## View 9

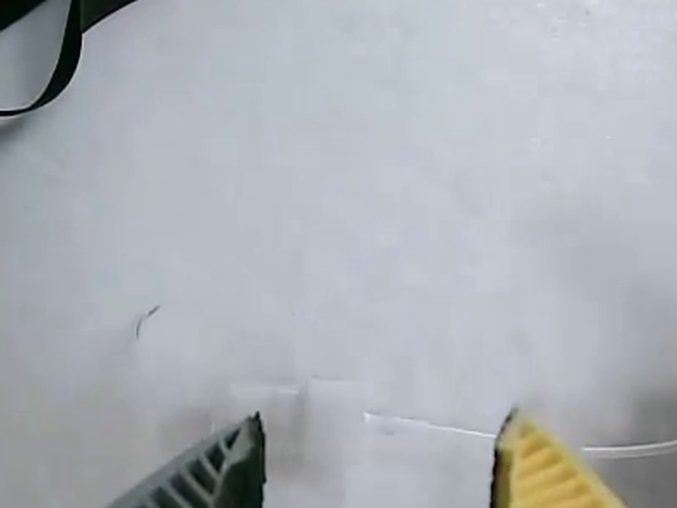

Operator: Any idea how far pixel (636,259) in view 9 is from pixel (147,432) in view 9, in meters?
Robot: Approximately 0.168 meters.
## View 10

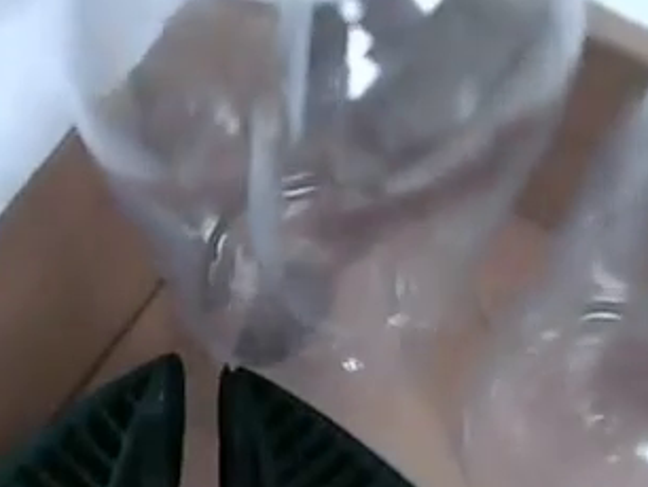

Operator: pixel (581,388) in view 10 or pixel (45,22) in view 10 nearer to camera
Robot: Pixel (581,388) in view 10 is closest.
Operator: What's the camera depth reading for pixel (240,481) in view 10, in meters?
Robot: Around 0.122 meters.
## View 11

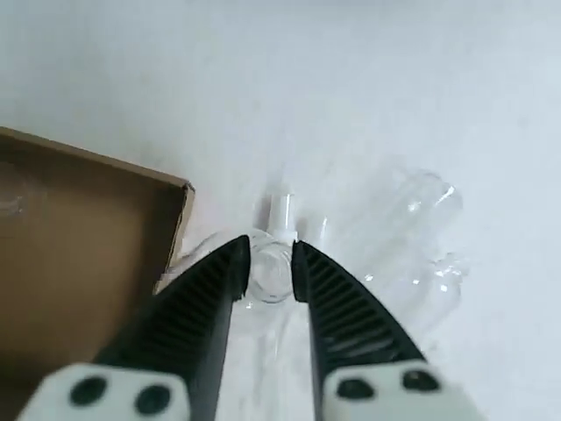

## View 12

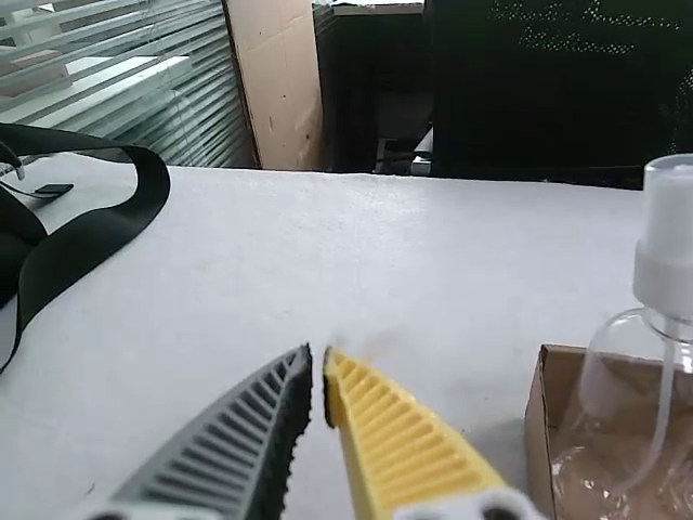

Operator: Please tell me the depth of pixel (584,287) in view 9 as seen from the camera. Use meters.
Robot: Approximately 0.254 meters.
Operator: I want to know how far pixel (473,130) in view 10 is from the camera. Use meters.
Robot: Roughly 0.181 meters.
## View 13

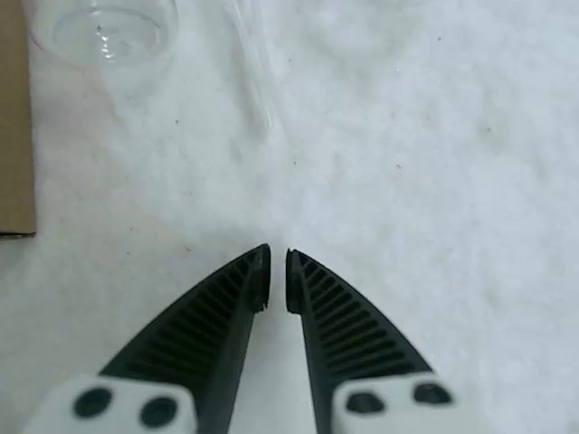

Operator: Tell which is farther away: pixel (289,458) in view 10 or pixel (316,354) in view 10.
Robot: pixel (316,354) in view 10
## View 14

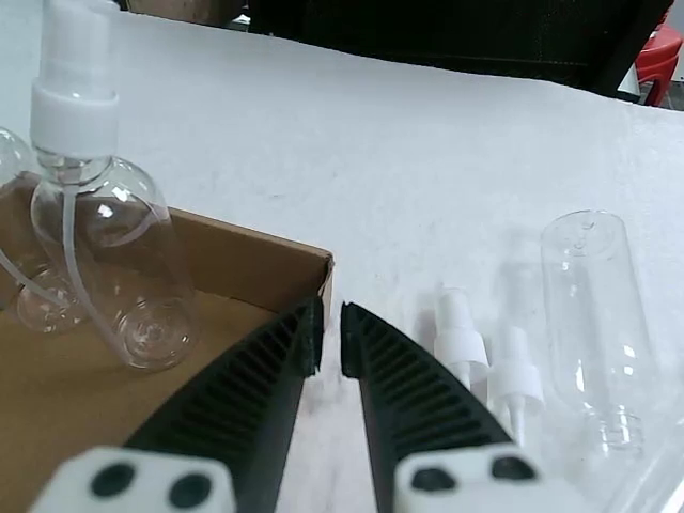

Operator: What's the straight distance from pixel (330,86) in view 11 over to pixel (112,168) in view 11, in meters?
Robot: Roughly 0.161 meters in a straight line.
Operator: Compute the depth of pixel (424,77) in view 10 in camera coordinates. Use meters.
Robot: Maybe 0.186 meters.
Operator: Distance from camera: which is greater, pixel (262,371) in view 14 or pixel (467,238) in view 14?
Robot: It's pixel (467,238) in view 14.
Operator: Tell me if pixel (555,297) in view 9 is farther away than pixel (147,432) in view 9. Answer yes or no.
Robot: Yes.
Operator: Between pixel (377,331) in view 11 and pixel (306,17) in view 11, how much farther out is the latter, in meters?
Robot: Estimated 0.196 meters.
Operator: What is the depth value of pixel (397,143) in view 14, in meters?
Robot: The camera is 0.334 meters from pixel (397,143) in view 14.
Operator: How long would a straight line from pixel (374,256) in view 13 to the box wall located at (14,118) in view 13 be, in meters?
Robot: Best guess: 0.161 meters.
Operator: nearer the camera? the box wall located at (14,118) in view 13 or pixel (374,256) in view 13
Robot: The box wall located at (14,118) in view 13 is nearer.
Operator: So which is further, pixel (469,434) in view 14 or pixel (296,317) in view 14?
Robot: pixel (296,317) in view 14
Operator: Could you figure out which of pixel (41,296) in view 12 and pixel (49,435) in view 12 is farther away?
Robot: I'd go with pixel (41,296) in view 12.
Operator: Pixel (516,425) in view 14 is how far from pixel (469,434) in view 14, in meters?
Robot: Around 0.137 meters.
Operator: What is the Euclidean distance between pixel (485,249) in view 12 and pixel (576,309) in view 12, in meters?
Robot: It's about 0.060 meters.
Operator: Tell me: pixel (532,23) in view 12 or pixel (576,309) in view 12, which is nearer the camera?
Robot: The nearer one is pixel (576,309) in view 12.
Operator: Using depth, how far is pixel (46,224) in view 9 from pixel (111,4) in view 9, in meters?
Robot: I get 0.100 meters.
